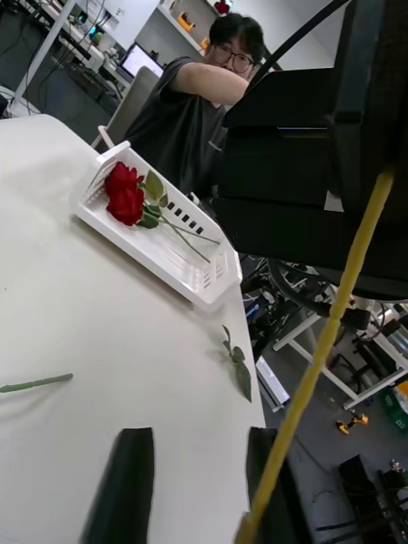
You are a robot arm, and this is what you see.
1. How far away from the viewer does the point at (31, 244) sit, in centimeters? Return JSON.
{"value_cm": 49}
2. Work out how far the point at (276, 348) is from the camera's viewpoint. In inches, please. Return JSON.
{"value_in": 116}
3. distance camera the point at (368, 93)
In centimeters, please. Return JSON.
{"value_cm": 6}
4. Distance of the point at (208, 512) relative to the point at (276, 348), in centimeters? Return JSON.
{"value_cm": 265}
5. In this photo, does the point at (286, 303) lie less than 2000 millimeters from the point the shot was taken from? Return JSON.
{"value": true}
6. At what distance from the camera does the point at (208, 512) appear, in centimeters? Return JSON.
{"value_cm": 39}
